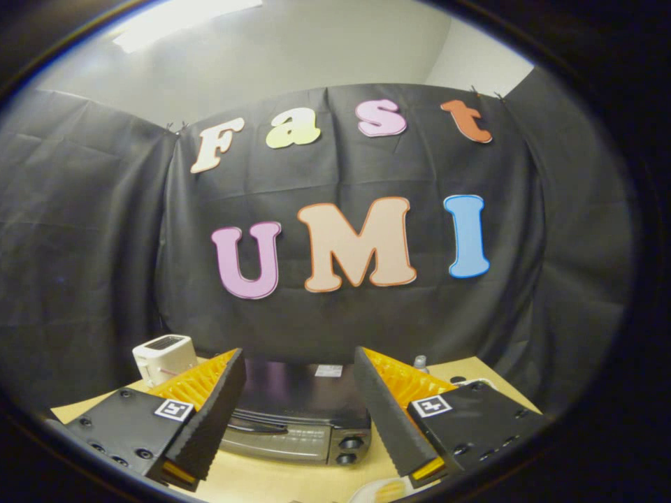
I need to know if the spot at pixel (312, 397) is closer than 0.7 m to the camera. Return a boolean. true
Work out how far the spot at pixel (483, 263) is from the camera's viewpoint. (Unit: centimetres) 67.8 cm
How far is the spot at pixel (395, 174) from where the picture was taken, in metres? 0.735 m
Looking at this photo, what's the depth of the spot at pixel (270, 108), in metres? 0.851 m
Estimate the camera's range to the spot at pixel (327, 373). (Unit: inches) 16.1 in
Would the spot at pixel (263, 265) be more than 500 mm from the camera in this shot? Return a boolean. true
